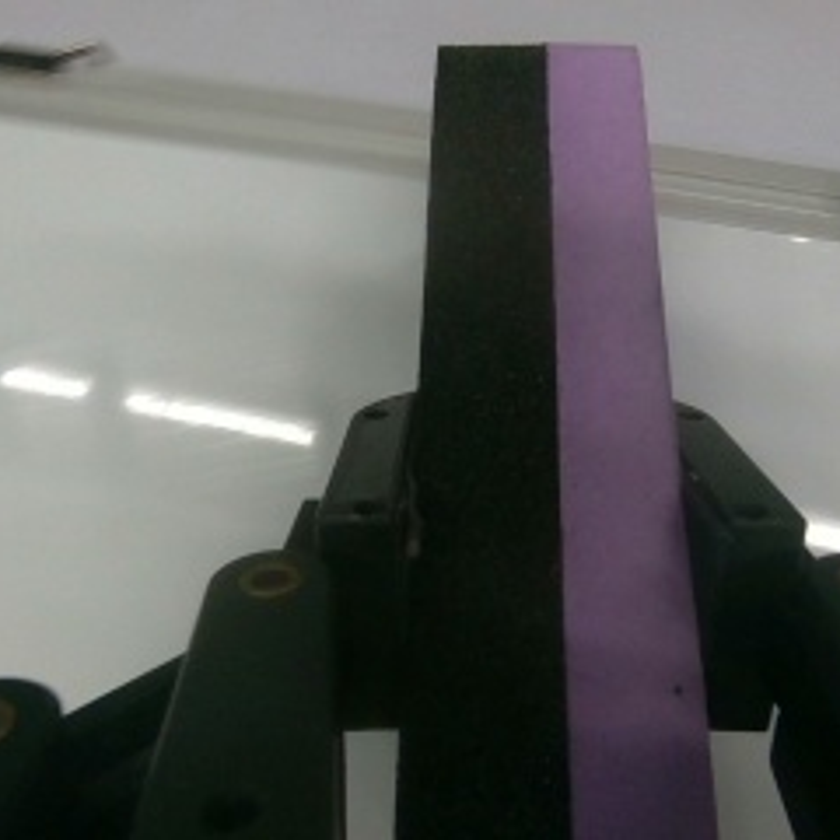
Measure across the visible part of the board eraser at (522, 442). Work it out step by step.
Actual size ≈ 3.0 cm
Edge pixels: (411, 442), (673, 442)
Apparent size = 673 - 411 = 262 px
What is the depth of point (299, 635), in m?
0.066
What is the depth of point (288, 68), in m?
0.184
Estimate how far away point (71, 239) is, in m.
0.150
